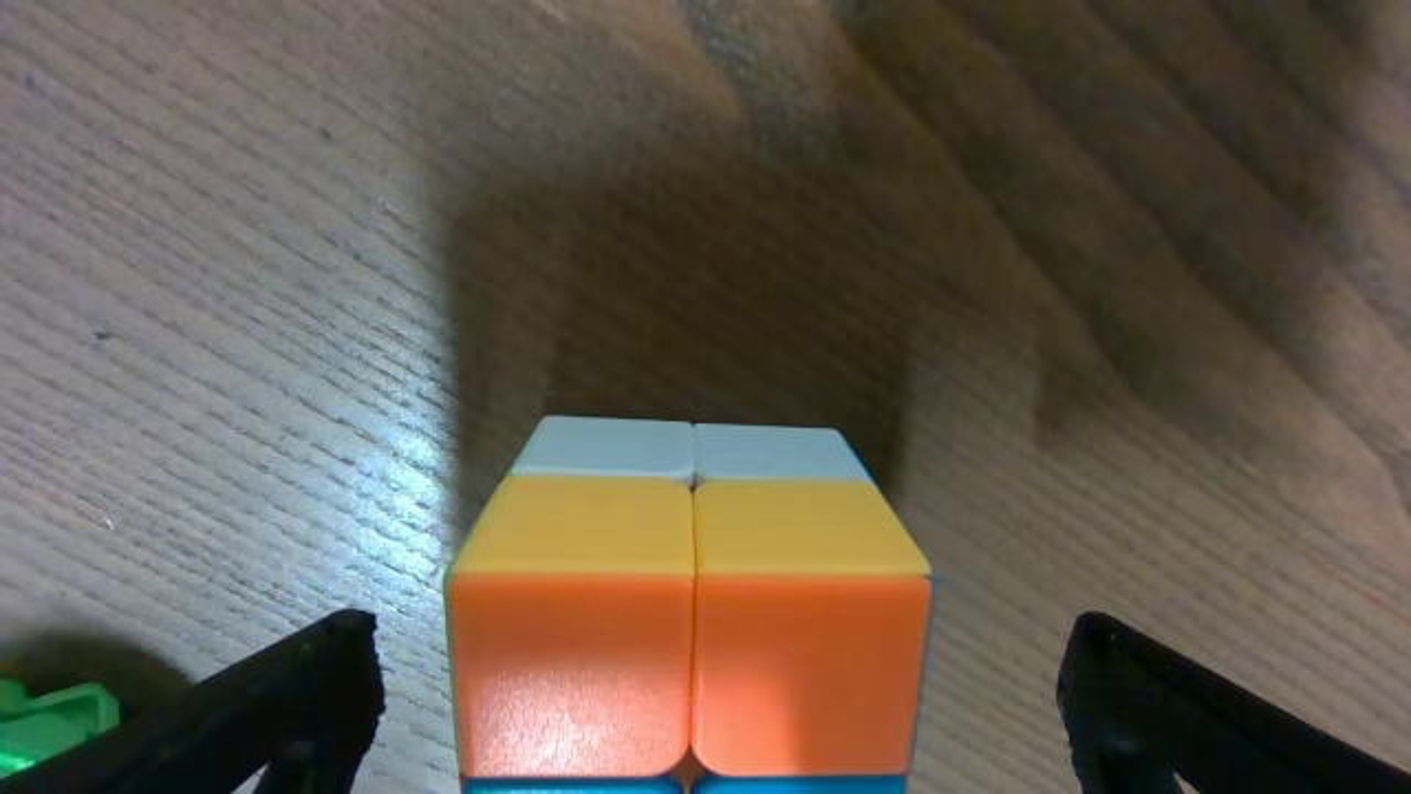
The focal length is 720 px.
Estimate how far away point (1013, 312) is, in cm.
11.7
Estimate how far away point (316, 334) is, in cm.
11.2
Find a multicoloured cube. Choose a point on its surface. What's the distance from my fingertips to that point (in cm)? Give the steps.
Where the fingertips would meet: pixel (704, 651), depth ≈ 9.5 cm
Multicoloured cube: pixel (688, 576), depth ≈ 7.2 cm
Ahead = object depth - fingertip depth = 7.2 - 9.5 = -2.3 cm
Right of the fingertips ≈ -0.1 cm
Down from the fingertips ≈ -1.6 cm
Distance = √(ahead² + right² + down²) = √((-2.3)² + (-0.1)² + (-1.6)²) = 2.8 cm
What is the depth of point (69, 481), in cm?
11.6
